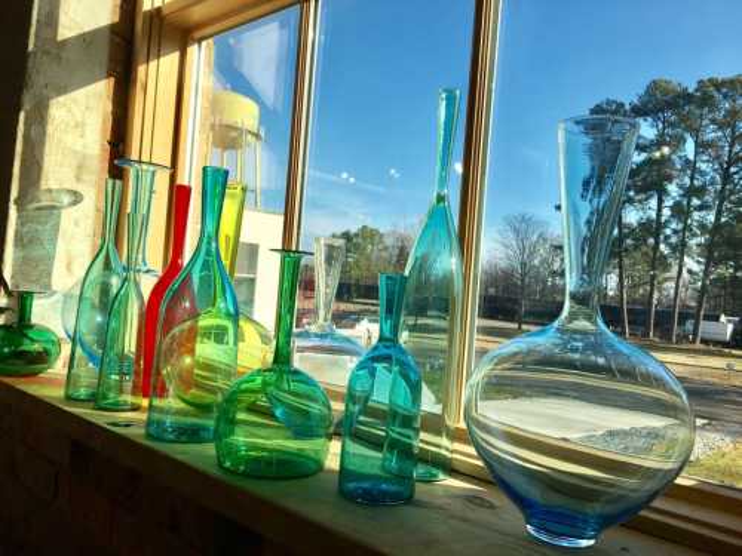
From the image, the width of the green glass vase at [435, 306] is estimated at 57 mm.
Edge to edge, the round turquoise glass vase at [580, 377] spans 173 mm.
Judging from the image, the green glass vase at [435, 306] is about 412 mm long.
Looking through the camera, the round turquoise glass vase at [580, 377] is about 841 mm away.
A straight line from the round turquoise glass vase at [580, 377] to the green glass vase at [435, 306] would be 240 mm long.
